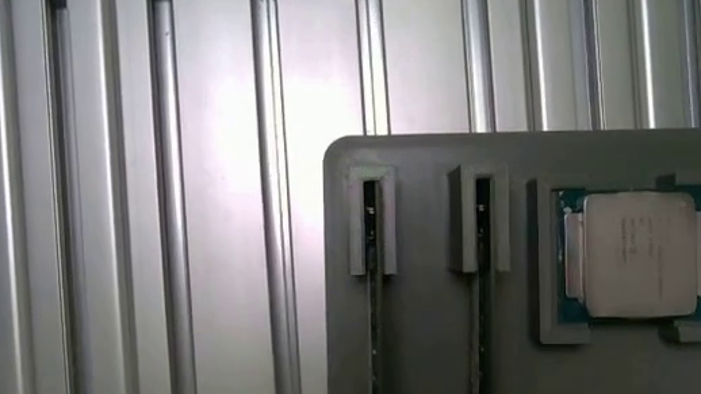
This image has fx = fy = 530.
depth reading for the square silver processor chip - 18 cm
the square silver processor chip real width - 4 cm
